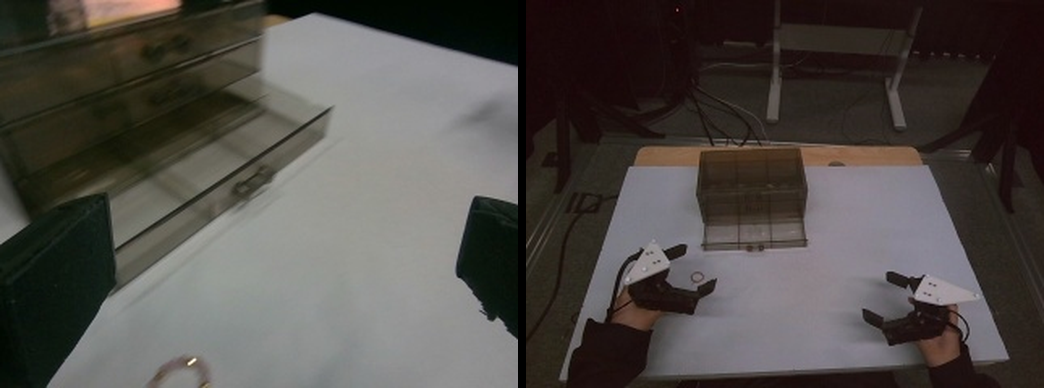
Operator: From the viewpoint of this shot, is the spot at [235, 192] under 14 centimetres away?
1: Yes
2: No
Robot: 2
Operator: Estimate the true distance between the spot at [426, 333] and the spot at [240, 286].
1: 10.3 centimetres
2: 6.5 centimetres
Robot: 1
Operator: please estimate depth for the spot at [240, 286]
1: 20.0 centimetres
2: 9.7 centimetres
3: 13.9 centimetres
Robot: 1
